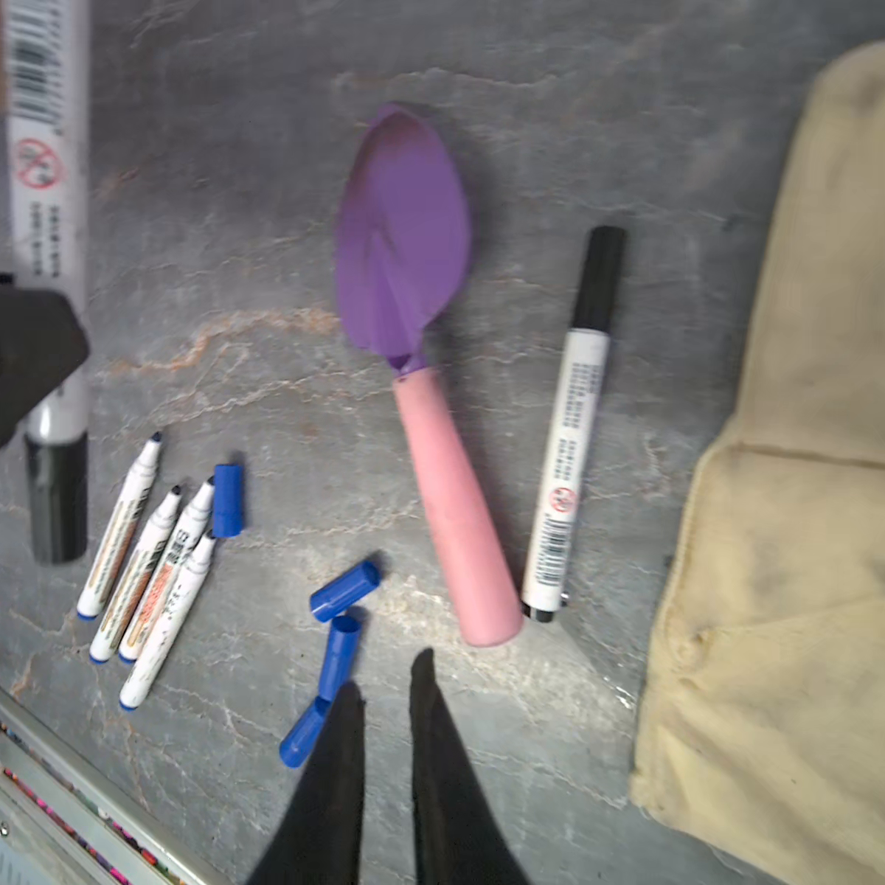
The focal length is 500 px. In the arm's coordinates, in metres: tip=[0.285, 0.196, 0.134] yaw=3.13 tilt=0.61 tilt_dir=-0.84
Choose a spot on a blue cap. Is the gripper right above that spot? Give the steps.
Blue cap: pixel (360, 579)
Spot straight below the gripper: (494, 563)
Offset right in the picture ≈ -0.062 m
Offset up in the picture ≈ -0.017 m
Picture right, in the arm's axes = (cos(yaw), sin(yaw)) = (cos(3.13), sin(3.13)) = (-1.000, 0.012)
Picture up, in the arm's axes = (-sin(yaw), cos(yaw)) = (-0.012, -1.000)
Move = offset right × picture right + offset up × picture up = -0.062 × (-1.000, 0.012) + (-0.017) × (-0.012, -1.000) = (0.062, 0.016) m
Target = tip + move = (0.285, 0.196) + (0.062, 0.016) = (0.347, 0.212) m
Distance to move = √(0.062² + 0.016²) = 0.064 m
Lined up (within 0.02 m)? 0.064 ≥ 0.02, so no
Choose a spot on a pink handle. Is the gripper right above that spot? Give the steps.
Pink handle: pixel (459, 518)
Spot straight below the gripper: (494, 563)
Offset right in the picture ≈ -0.012 m
Offset up in the picture ≈ 0.016 m
Picture right, in the arm's axes = (cos(yaw), sin(yaw)) = (cos(3.13), sin(3.13)) = (-1.000, 0.012)
Picture up, in the arm's axes = (-sin(yaw), cos(yaw)) = (-0.012, -1.000)
Move = offset right × picture right + offset up × picture up = -0.012 × (-1.000, 0.012) + 0.016 × (-0.012, -1.000) = (0.012, -0.016) m
Target = tip + move = (0.285, 0.196) + (0.012, -0.016) = (0.297, 0.180) m
Distance to move = √(0.012² + (-0.016)²) = 0.02000 m
Lined up (within 0.02 m)? 0.02000 ≥ 0.02, so no
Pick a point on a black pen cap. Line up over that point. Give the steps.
Black pen cap: pixel (606, 237)
Spot straight below the gripper: (494, 563)
Offset right in the picture ≈ 0.036 m
Offset up in the picture ≈ 0.109 m
Picture right, in the arm's axes = (cos(yaw), sin(yaw)) = (cos(3.13), sin(3.13)) = (-1.000, 0.012)
Picture up, in the arm's axes = (-sin(yaw), cos(yaw)) = (-0.012, -1.000)
Move = offset right × picture right + offset up × picture up = 0.036 × (-1.000, 0.012) + 0.109 × (-0.012, -1.000) = (-0.037, -0.109) m
Target = tip + move = (0.285, 0.196) + (-0.037, -0.109) = (0.248, 0.087) m
Distance to move = √((-0.037)² + (-0.109)²) = 0.115 m
Lined up already (within 0.02 m)? 0.115 ≥ 0.02, so no
